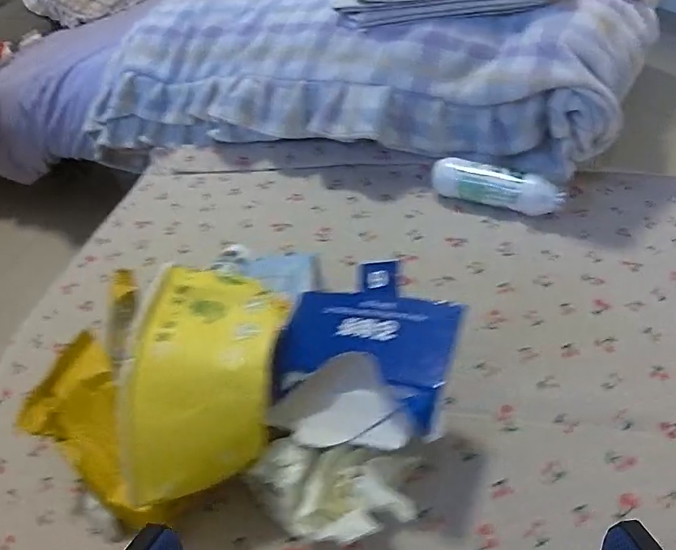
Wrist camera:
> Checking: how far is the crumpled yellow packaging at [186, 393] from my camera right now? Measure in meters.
approximately 0.218 m
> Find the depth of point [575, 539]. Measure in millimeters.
approximately 213 mm
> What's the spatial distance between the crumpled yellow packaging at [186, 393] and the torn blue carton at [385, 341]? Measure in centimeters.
approximately 9.5 cm
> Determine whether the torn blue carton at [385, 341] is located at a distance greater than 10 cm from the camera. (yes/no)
yes
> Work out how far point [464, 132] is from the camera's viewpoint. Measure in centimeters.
approximately 42.8 cm
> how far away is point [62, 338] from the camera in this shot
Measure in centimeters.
approximately 37.6 cm
